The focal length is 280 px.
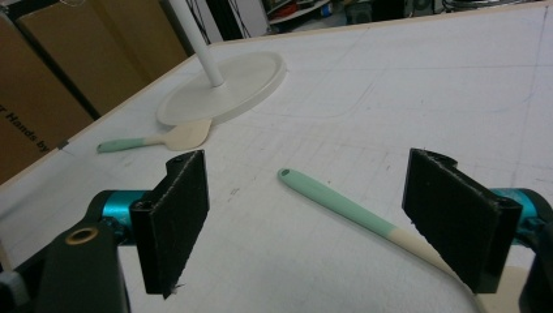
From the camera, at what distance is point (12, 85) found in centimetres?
145.6

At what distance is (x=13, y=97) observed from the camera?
1.468 m

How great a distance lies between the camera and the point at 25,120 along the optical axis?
152.1 cm

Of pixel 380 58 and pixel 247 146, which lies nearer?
pixel 247 146

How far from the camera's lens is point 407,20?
1.327 ft

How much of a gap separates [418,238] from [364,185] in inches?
2.15

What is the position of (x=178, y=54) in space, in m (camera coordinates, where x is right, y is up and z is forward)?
(-0.715, 0.737, 2.044)

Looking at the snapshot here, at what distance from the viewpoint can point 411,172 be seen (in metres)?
0.097

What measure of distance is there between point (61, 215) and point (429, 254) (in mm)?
366

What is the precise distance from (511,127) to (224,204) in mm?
223

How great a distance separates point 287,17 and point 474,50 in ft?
9.101

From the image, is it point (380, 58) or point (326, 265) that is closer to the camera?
point (326, 265)

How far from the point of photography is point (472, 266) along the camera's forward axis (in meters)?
0.070

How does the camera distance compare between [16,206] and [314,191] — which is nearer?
[314,191]

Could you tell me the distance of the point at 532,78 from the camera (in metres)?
0.229

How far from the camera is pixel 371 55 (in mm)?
359

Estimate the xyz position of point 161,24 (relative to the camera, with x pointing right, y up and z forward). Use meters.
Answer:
(-0.788, 0.898, 1.919)

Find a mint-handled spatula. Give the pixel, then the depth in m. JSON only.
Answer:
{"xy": [344, 211], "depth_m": 0.188}
